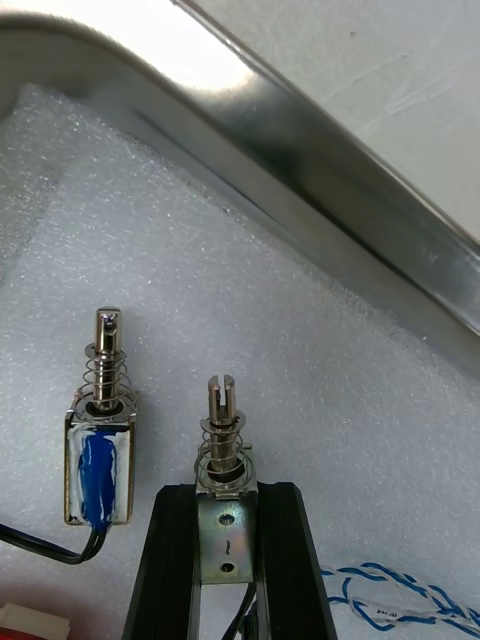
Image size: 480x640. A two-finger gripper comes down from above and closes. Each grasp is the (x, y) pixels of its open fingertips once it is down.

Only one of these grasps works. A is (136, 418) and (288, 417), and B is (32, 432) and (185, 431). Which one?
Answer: B

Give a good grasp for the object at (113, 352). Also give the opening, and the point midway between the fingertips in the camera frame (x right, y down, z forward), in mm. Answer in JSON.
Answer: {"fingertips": [[33, 446], [184, 454]], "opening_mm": 39, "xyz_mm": [-31, 36, 101]}

